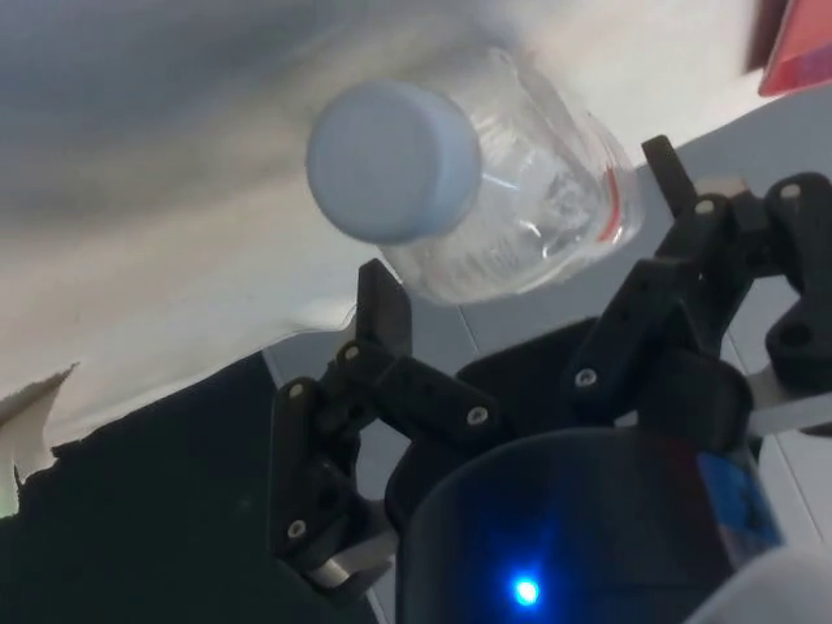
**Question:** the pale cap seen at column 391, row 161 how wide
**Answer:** 35 millimeters

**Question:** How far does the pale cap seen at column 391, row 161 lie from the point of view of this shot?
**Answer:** 152 millimeters

